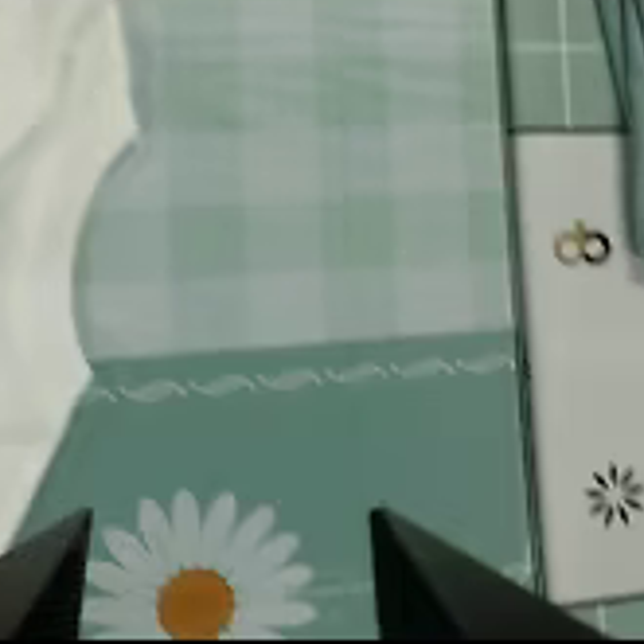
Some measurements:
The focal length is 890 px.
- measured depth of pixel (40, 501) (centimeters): 42.8
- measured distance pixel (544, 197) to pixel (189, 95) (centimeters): 20.3
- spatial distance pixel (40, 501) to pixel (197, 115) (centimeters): 21.5
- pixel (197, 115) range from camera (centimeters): 47.2
